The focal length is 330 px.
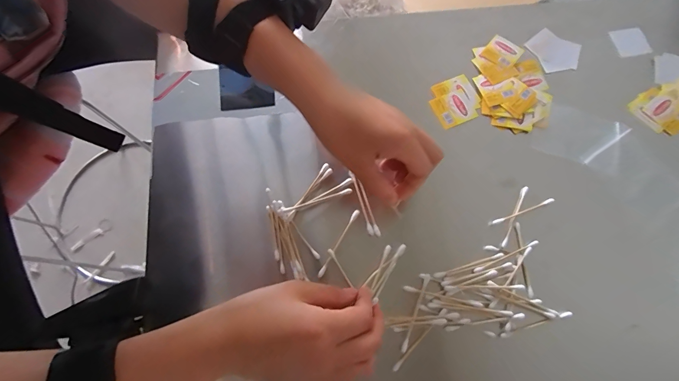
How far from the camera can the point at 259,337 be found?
221mm

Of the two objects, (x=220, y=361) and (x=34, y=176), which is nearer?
(x=220, y=361)

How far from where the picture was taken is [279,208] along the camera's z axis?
0.327 m

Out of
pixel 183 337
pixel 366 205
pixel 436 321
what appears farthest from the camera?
pixel 366 205

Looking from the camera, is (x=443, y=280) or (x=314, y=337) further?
(x=443, y=280)

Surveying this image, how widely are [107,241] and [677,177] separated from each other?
1044 mm

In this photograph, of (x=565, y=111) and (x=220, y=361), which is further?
(x=565, y=111)

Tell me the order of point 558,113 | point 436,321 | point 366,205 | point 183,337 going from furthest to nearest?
point 558,113 > point 366,205 > point 436,321 > point 183,337

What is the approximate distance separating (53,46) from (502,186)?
509 millimetres

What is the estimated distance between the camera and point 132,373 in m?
0.202

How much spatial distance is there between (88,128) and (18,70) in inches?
3.18

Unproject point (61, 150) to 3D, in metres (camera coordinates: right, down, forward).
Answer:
(-0.334, -0.049, 0.391)

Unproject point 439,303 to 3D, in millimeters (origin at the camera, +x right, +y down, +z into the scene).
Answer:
(92, 105, 303)

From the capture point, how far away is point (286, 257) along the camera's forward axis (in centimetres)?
31.3

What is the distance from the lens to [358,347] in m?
0.247

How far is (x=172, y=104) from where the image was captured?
0.367m

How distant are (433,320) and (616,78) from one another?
36.9 centimetres

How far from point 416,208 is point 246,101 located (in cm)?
26.1

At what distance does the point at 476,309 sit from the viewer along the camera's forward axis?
0.994ft

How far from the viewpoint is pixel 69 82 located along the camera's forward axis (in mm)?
413

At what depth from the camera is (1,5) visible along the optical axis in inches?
12.27

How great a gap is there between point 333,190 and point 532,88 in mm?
264

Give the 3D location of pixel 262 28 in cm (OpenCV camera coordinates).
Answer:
(-5.8, -12.4, 24.8)
